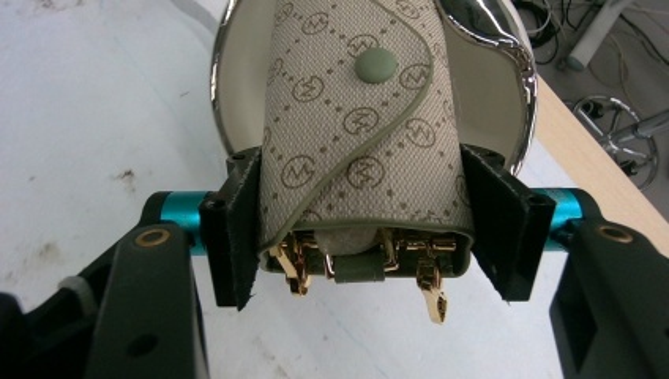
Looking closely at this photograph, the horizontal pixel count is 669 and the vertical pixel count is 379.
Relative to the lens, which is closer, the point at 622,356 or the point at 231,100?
the point at 622,356

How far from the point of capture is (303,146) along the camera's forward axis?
0.299 ft

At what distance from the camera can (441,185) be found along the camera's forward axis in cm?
8.7

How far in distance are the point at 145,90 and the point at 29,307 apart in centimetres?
12.4

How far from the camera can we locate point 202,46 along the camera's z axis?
217 millimetres

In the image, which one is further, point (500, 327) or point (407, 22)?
point (500, 327)

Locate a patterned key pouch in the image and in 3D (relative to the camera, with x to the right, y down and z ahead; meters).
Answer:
(358, 133), at (0.006, -0.014, 0.089)

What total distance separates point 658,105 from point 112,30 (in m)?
1.847

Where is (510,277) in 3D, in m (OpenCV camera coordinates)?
(0.042, 0.021, 0.080)

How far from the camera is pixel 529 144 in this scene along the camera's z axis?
0.123m

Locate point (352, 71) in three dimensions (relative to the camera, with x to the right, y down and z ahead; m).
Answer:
(0.005, -0.033, 0.096)

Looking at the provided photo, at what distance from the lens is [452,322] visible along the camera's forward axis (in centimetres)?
20.6

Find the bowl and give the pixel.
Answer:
(491,103)

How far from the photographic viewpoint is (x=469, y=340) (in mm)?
207

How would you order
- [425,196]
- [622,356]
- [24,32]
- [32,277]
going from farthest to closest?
[24,32]
[32,277]
[425,196]
[622,356]

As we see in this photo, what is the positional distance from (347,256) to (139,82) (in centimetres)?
17.9

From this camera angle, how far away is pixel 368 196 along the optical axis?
0.276ft

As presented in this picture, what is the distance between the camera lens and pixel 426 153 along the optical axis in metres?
0.089

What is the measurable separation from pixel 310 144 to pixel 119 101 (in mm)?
161
